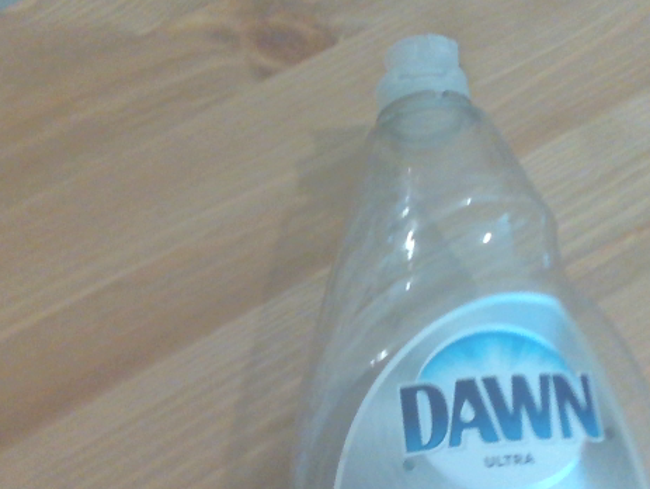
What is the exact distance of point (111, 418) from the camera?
274mm

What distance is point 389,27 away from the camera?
34.2 centimetres

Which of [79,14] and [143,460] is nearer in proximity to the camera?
[143,460]

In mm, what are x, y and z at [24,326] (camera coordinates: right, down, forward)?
(-102, 28, 289)

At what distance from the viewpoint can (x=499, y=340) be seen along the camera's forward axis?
182 millimetres

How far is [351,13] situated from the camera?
0.346m

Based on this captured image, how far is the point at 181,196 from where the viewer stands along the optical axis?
1.017 ft

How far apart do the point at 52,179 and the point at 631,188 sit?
210 millimetres

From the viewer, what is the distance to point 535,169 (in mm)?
310

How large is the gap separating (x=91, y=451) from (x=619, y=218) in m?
0.196

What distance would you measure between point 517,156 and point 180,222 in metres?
0.125

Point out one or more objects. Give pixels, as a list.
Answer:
- cap (420, 66)

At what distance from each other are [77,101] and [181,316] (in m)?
0.101

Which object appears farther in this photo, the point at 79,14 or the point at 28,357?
the point at 79,14

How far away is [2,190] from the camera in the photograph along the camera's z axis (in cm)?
31.3

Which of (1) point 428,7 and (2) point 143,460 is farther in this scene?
(1) point 428,7

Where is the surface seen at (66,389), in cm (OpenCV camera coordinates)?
(-8.4, 4.8, 27.9)

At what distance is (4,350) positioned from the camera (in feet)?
0.937
